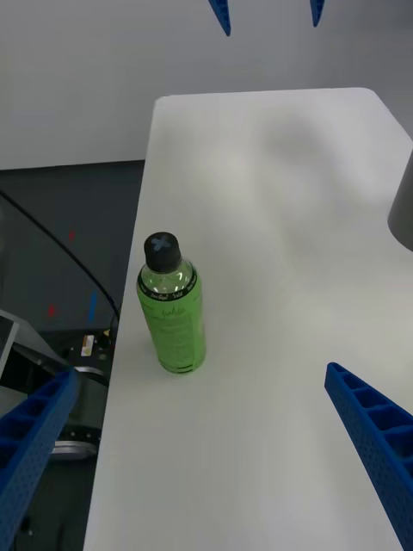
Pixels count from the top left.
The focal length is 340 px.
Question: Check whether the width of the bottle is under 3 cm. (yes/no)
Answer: No

